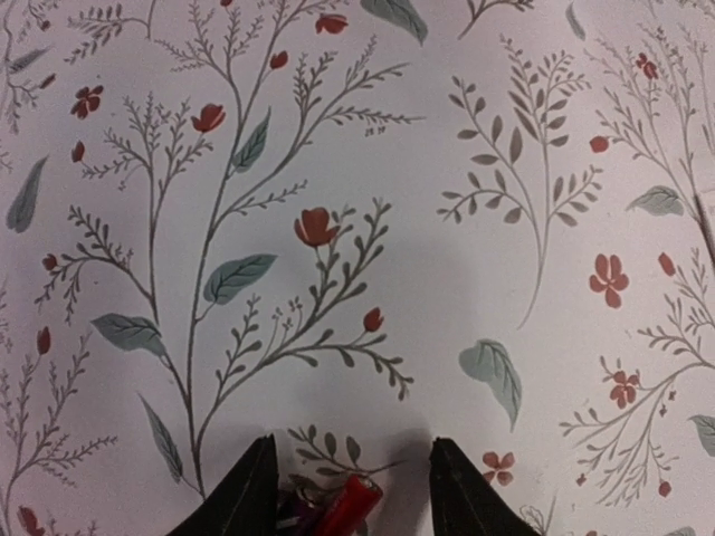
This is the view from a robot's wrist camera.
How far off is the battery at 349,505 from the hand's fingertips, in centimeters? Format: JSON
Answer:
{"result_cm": 1.5}
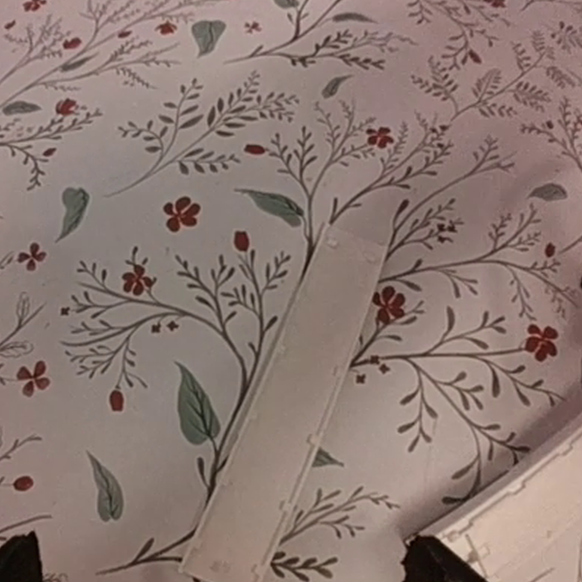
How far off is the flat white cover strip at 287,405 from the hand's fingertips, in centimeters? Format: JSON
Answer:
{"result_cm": 9.8}
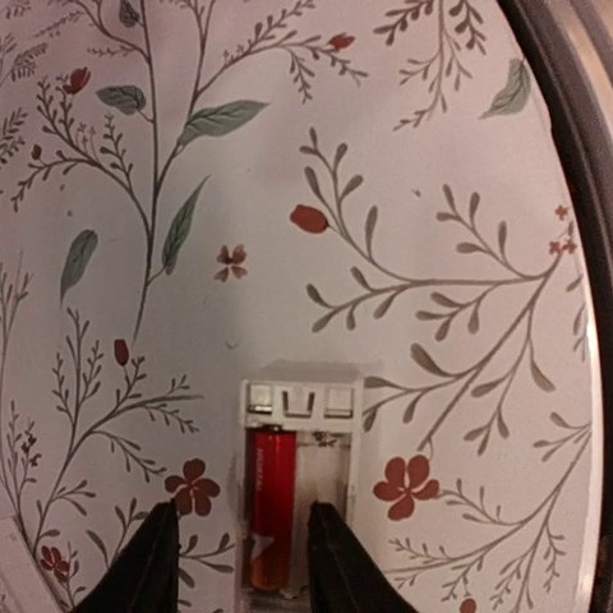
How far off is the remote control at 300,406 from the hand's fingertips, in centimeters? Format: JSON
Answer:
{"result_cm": 3.6}
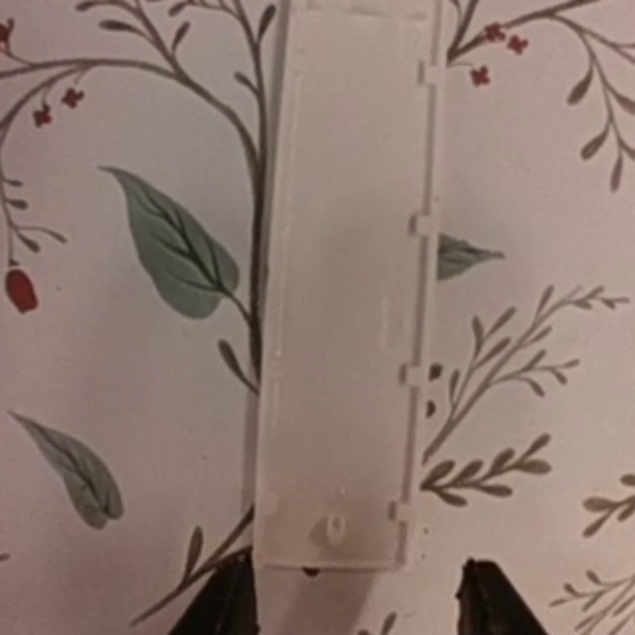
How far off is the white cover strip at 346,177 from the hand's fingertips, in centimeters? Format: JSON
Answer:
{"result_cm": 6.9}
